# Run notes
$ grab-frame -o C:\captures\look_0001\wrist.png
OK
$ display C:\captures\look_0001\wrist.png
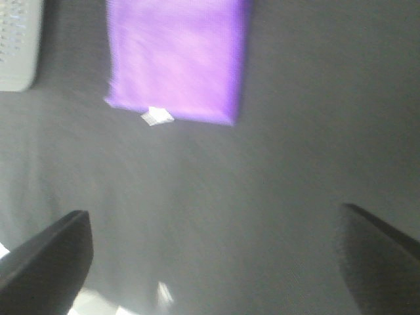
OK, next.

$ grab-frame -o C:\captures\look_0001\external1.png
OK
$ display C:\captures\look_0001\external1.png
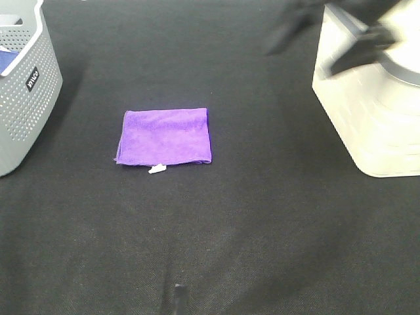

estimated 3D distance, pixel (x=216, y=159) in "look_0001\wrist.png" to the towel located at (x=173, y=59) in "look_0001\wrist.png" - 13.0 cm
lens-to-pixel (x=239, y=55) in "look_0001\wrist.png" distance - 35.1 cm
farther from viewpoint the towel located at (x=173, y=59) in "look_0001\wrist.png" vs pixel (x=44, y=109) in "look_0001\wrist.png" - Pixel (x=44, y=109) in "look_0001\wrist.png"
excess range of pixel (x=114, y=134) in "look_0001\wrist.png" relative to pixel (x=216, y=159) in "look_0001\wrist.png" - 7.3 cm
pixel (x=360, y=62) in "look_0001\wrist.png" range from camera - 30.0 cm
